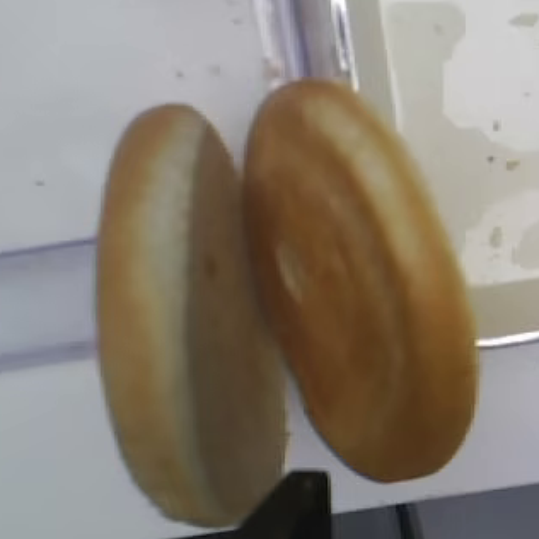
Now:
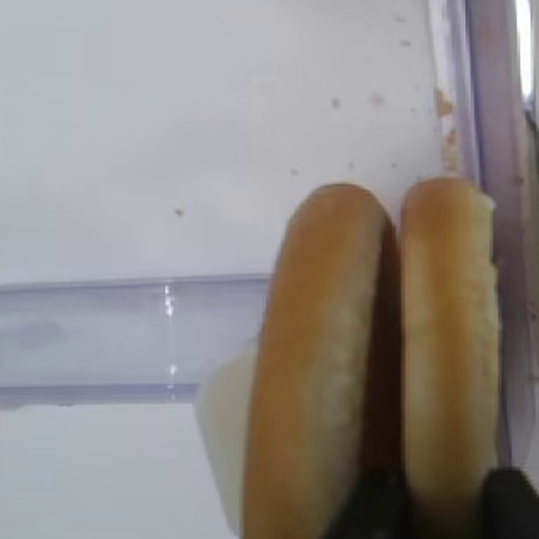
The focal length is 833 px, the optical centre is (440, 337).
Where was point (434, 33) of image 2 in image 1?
[257, 11]
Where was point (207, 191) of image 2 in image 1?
[66, 161]
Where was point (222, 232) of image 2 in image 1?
[83, 197]
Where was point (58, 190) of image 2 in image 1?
out of view
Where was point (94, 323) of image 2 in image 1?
out of view
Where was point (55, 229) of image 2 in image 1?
out of view
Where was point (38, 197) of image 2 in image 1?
out of view
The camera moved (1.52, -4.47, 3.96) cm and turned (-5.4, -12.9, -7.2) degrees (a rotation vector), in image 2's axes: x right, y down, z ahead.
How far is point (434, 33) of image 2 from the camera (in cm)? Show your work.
Match in image 1: (257, 11)
Lens distortion: small
Corrected for the turn = (257, 11) rotated by (5.4, 12.9, 7.2) degrees = (491, -86)
Parallax in y = -86 - 33 = -119 px
Pixels from centre = -86 - 337 = -423 px
Depth = (focal length * move down - pixels from centre * move ahead) / parallax = (833 * (-4.47) - (-423) * 3.96) / (-119) = (-3723.51 - (-1675.08)) / (-119) = -2048.43 / (-119) = 17.2 cm
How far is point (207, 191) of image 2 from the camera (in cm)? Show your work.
Match in image 1: (66, 161)
Lens distortion: small
Corrected for the turn = (66, 161) rotated by (5.4, 12.9, 7.2) degrees = (295, 59)
Parallax in y = 59 - 191 = -132 px
Pixels from centre = 59 - 337 = -278 px
Depth = (focal length * move down - pixels from centre * move ahead) / parallax = (833 * (-4.47) - (-278) * 3.96) / (-132) = (-3723.51 - (-1100.88)) / (-132) = -2622.63 / (-132) = 19.9 cm
